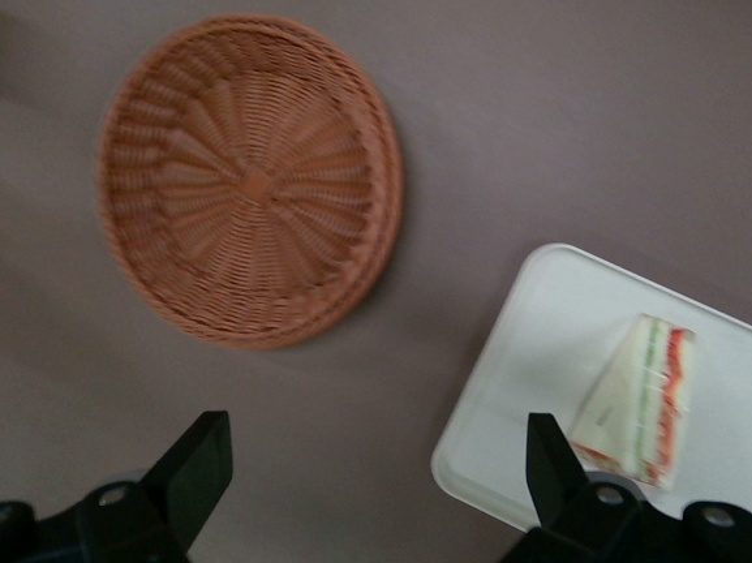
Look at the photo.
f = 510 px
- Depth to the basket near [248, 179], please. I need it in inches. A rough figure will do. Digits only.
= 19
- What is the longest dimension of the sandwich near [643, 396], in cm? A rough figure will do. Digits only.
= 14
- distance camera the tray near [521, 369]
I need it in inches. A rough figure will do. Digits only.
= 19
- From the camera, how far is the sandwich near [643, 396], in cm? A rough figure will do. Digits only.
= 44
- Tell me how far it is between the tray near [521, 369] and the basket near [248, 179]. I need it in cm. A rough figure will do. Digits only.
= 32
